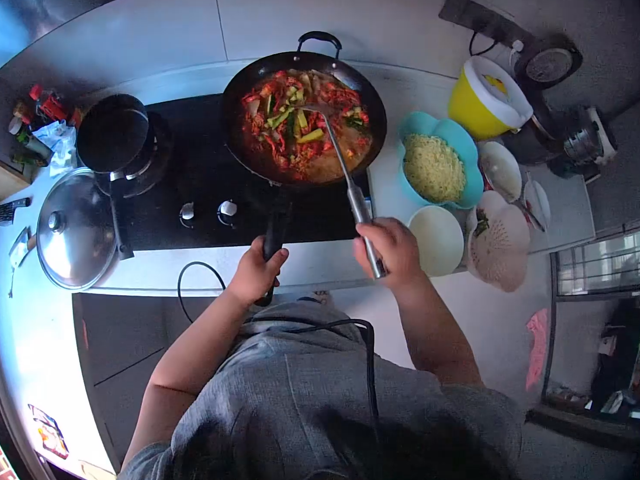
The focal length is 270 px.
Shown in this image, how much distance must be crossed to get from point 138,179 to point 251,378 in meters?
0.513

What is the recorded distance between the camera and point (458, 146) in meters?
0.620

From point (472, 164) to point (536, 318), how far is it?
1715 mm

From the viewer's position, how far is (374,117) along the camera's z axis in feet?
1.664

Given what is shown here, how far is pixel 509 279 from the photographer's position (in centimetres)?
56.9

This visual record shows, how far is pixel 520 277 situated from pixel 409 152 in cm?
45.6

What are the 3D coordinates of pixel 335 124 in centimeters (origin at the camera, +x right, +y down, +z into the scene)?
(3.5, -23.2, 50.5)

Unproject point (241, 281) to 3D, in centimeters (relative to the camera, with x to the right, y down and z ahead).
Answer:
(-11.5, 6.2, 38.3)

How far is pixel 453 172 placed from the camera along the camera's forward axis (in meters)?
0.594

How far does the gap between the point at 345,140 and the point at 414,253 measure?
0.274 m

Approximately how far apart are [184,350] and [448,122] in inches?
31.48

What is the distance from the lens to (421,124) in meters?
0.624

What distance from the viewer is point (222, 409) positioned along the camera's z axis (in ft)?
0.649

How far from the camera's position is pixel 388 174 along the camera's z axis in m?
0.570

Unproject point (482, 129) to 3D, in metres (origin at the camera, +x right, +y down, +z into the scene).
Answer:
(0.446, -0.288, 0.581)

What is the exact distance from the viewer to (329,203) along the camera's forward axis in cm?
45.7

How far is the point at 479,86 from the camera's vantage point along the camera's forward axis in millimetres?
497

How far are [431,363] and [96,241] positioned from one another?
74.7 centimetres
